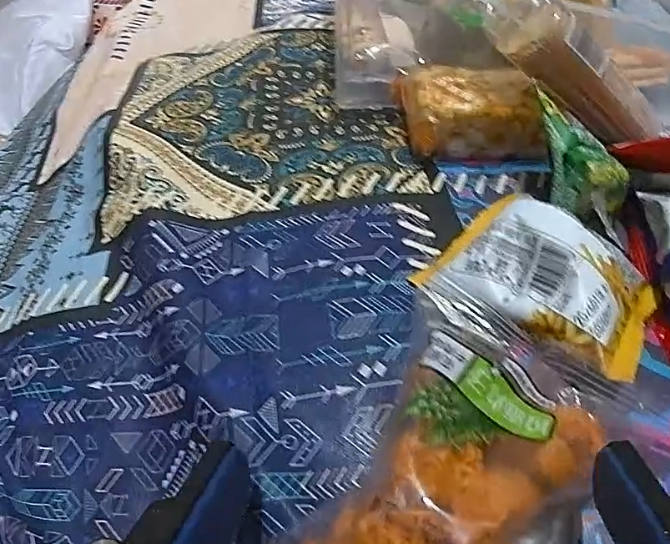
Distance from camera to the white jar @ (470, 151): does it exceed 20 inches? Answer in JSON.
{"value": null}
